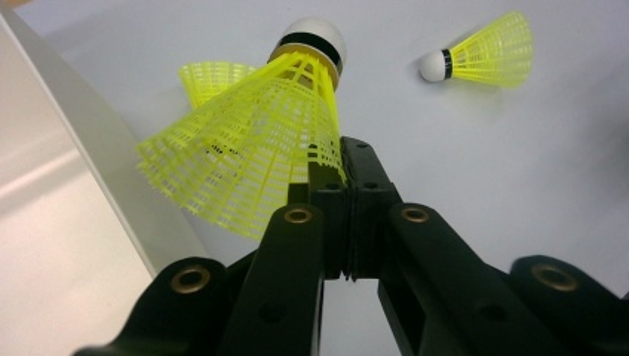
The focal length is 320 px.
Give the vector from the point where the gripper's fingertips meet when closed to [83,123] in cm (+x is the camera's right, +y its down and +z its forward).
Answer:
(-8.5, -1.4, 0.4)

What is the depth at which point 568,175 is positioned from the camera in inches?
11.62

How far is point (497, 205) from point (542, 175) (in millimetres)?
56

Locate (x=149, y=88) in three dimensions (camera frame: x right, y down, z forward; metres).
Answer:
(-0.140, -0.076, 0.270)

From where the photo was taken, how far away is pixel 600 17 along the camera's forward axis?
34.6 centimetres

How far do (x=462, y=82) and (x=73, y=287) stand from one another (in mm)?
363

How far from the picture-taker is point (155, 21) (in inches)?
11.25

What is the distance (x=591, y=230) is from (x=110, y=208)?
403 mm

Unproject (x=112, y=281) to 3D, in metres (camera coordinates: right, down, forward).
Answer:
(-0.145, 0.073, 0.228)

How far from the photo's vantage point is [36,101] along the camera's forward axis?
0.224m

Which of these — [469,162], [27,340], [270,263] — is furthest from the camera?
[469,162]

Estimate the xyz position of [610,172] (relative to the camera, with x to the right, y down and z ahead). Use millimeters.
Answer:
(278, -5, 300)

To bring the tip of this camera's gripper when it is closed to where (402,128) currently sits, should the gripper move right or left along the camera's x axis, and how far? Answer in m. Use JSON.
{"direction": "right", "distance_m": 0.074}

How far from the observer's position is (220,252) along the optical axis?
0.807 ft

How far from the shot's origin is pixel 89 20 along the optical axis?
27.9 centimetres

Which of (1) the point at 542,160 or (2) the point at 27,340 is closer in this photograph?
(2) the point at 27,340

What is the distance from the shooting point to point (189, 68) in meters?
0.220

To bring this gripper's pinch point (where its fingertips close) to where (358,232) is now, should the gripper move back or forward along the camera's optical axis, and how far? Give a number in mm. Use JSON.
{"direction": "back", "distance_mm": 24}

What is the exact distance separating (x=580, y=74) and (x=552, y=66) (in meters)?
0.031

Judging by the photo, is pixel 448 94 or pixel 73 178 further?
pixel 448 94

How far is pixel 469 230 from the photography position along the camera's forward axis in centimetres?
27.2

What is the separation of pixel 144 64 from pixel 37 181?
0.123 m

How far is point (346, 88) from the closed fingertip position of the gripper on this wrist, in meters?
0.199

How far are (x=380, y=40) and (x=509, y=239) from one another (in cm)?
21.4

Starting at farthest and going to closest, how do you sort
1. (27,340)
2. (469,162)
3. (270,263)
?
(469,162), (27,340), (270,263)

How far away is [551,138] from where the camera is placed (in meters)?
0.303

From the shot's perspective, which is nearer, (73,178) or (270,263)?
(270,263)
